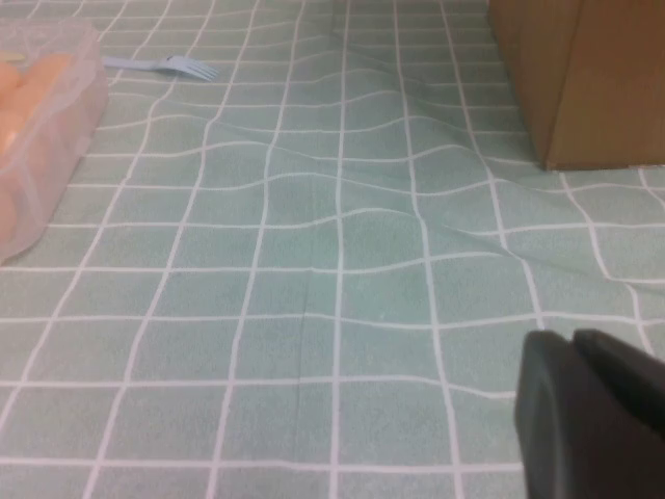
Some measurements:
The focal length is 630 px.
less depth (the surface at (589, 124) vs the surface at (211, 18)): the surface at (589, 124)
real distance the surface at (504, 310) to the surface at (589, 124): 155 mm
camera distance the surface at (311, 195) minus the surface at (202, 376): 108 mm
the surface at (650, 416)–the surface at (311, 195) distance: 324 mm
viewer distance to the surface at (504, 310): 311 mm
estimated depth of the surface at (650, 416): 83 mm
depth at the surface at (589, 376): 93 mm
